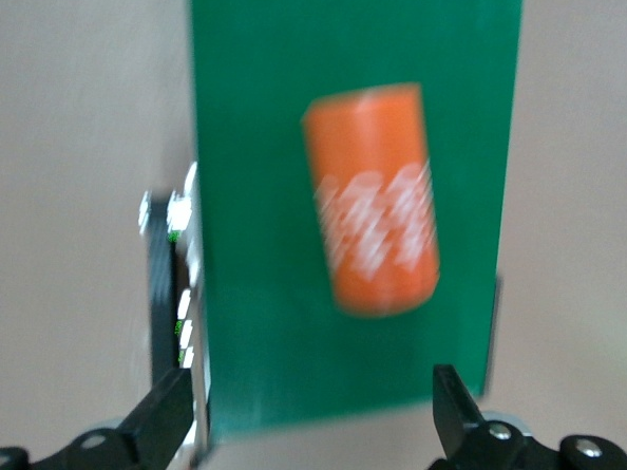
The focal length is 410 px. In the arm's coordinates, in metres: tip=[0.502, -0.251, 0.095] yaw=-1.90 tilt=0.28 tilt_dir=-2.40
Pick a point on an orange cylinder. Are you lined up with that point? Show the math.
Orange cylinder: pixel (364, 136)
Where the gripper would land: (302, 336)
Offset right in the picture ~ 0.024 m
Offset up in the picture ~ 0.093 m
Picture right, in the arm's axes = (cos(yaw), sin(yaw)) = (cos(-1.90), sin(-1.90)) = (-0.323, -0.946)
Picture up, in the arm's axes = (-sin(yaw), cos(yaw)) = (0.946, -0.323)
Move = offset right * picture right + offset up * picture up = 0.024 * (-0.323, -0.946) + 0.093 * (0.946, -0.323) = (0.080, -0.053) m
Goal = tip + move = (0.502, -0.251) + (0.080, -0.053) = (0.582, -0.304) m
Distance to move = sqrt(0.080**2 + (-0.053)**2) = 0.096 m
Lined up (within 0.02 m)? 0.096 >= 0.02, so no
